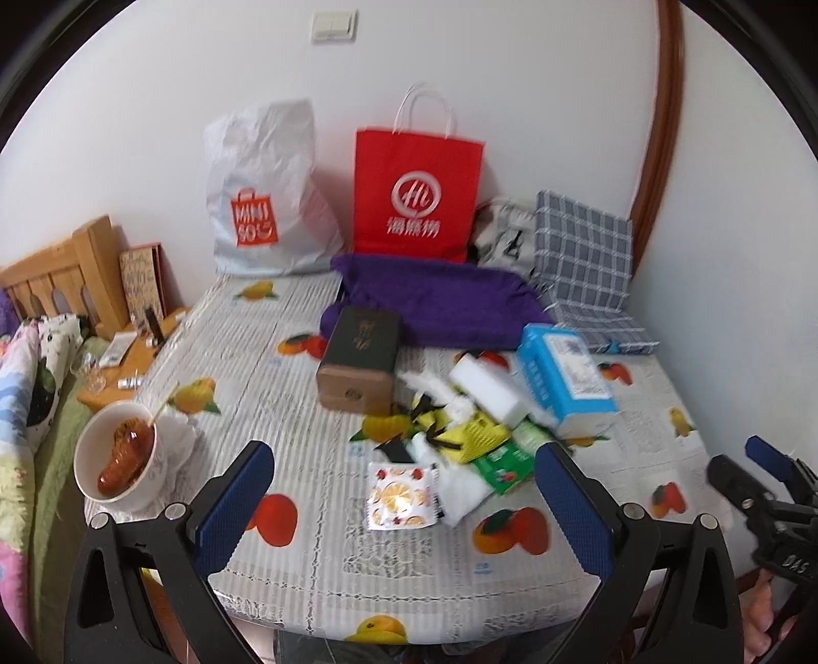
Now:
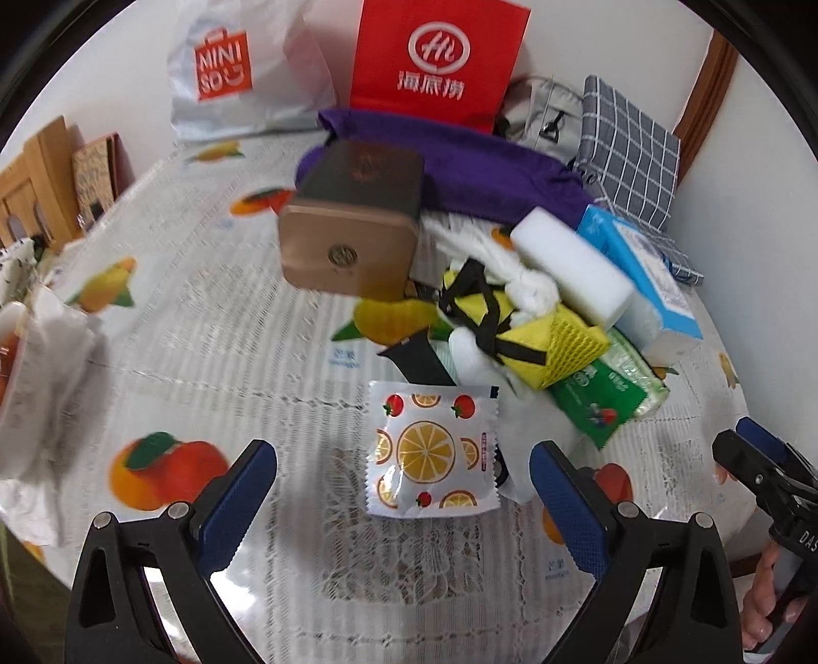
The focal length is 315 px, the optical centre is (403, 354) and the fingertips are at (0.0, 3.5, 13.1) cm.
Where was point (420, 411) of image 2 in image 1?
[394, 477]
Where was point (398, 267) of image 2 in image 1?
[385, 399]
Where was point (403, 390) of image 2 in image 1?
[386, 466]
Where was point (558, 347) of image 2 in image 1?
[469, 440]
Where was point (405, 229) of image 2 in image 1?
[385, 381]
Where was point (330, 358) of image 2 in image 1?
[349, 451]
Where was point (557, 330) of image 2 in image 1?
[468, 431]
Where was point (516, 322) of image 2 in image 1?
[449, 427]
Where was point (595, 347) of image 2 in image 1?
[495, 437]
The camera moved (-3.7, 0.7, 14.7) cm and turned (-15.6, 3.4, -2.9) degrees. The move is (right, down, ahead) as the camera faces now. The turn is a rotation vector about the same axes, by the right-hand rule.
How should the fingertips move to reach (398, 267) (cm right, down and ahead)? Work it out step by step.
Same point in image 1: (385, 399)
Lens distortion: too large to triangulate
Estimated depth ~ 17.9 cm
Right of the camera ~ -0.3 cm
Down from the camera ~ -5.1 cm
From the fingertips = (right, down, depth) - fingertips = (-0.3, -5.1, 17.9) - (0.0, 3.5, 13.1) = (-0.3, -8.6, 4.8) cm
If I closed now, would that point be between the fingertips? no
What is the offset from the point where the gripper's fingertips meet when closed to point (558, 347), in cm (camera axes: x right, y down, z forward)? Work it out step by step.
Same point in image 1: (469, 440)
Lens distortion: too large to triangulate
Estimated depth ~ 14.6 cm
Right of the camera ~ 7.8 cm
Down from the camera ~ -0.4 cm
From the fingertips = (right, down, depth) - fingertips = (7.8, -0.4, 14.6) - (0.0, 3.5, 13.1) = (7.8, -3.9, 1.5) cm
If I closed now, would that point be between the fingertips? no
